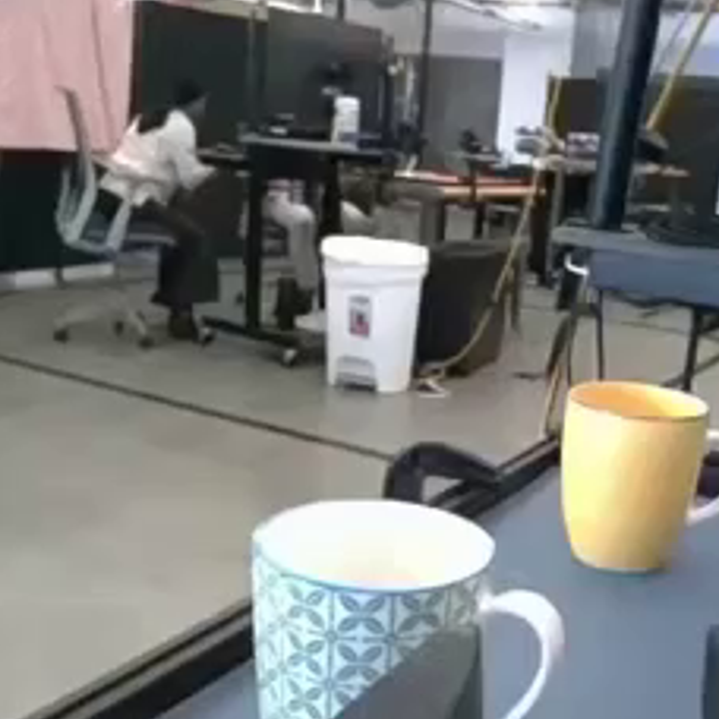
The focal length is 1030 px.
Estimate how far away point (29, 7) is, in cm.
341.3
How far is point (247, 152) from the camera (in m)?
3.585
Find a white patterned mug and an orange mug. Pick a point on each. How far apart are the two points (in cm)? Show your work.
White patterned mug: pixel (373, 622), depth ≈ 31.6 cm
Orange mug: pixel (638, 474), depth ≈ 58.8 cm
Difference across the image ≈ 12.7 cm
Depth difference = 58.8 − 31.6 = 27.2 cm
Total distance = √(difference across the image² + depth difference²) = √(12.7² + 27.2²) = 30.0 cm
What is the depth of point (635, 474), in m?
0.588
